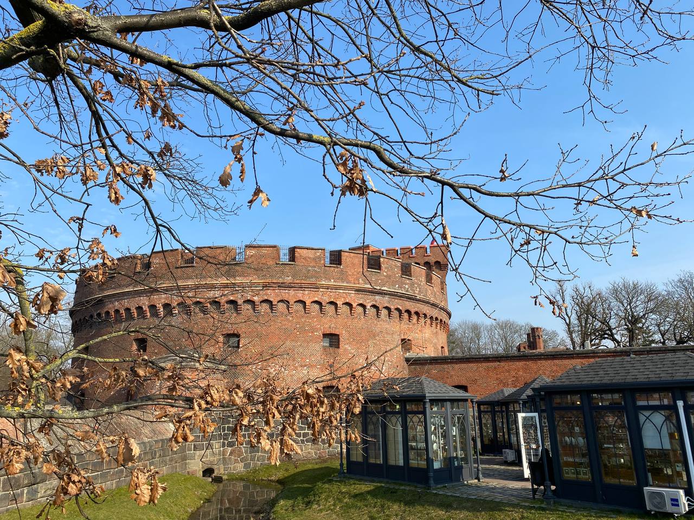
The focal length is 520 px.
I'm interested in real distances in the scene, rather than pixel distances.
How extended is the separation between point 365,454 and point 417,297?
414 inches

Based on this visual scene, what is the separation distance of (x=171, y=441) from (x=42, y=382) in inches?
55.6

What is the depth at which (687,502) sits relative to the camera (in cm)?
889

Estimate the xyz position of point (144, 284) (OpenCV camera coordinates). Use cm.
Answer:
(-179, 21, 461)

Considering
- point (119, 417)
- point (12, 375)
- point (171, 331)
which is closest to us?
point (12, 375)

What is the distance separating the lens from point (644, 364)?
1064 cm

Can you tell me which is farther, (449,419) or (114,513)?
(449,419)

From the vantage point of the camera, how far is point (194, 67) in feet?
12.1

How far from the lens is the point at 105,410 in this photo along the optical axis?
370 cm

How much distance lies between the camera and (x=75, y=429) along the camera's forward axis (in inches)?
163

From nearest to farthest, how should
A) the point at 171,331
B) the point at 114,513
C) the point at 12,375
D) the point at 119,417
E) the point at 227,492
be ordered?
the point at 12,375, the point at 114,513, the point at 119,417, the point at 227,492, the point at 171,331

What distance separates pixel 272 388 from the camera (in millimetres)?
3605

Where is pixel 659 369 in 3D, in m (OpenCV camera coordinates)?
(6.03, 2.11, 10.05)

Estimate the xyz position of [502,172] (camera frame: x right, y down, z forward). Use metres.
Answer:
(1.03, -0.58, 3.45)

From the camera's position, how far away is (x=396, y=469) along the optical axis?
1356 centimetres

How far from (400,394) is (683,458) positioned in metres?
6.34

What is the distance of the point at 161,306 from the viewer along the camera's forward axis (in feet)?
66.5

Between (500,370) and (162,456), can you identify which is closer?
(162,456)

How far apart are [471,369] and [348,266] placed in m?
7.15

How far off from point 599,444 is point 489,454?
11.7 meters

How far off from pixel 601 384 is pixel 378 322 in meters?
12.2

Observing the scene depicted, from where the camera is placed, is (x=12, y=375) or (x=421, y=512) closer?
(x=12, y=375)

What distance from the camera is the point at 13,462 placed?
3662 millimetres
